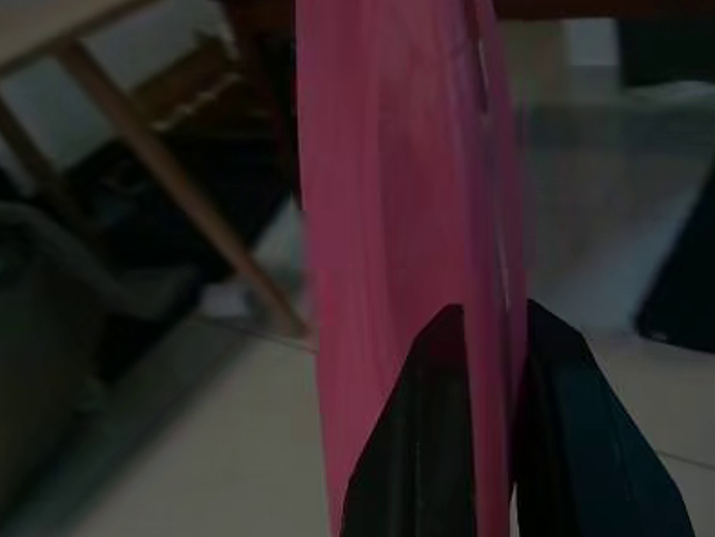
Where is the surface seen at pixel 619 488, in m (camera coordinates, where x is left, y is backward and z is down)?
(-0.025, -0.068, 0.021)

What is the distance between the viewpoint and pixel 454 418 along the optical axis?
0.074 meters

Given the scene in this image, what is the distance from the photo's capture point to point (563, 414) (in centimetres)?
7.4

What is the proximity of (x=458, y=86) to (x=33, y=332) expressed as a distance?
1.202m

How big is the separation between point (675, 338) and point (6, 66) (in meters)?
0.991

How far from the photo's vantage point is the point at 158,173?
1.166 m

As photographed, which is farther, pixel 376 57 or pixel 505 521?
pixel 376 57

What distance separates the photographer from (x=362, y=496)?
7.3cm

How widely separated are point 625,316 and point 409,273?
1.089 m

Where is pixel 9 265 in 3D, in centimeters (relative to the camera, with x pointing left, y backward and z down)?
(51.2, -112.4, -0.6)

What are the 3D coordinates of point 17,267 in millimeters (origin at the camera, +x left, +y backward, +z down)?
(506, -1136, -3)

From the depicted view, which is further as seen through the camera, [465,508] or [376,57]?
[376,57]

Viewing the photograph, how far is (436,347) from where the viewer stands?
83 millimetres

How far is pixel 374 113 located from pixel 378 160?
1.0 cm

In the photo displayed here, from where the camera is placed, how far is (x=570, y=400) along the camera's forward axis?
76mm

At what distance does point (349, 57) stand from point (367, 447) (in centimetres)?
10.6

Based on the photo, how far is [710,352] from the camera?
1.046m

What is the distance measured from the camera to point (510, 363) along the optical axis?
3.08 inches

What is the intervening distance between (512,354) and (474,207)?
0.067ft

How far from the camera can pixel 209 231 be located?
122.6cm
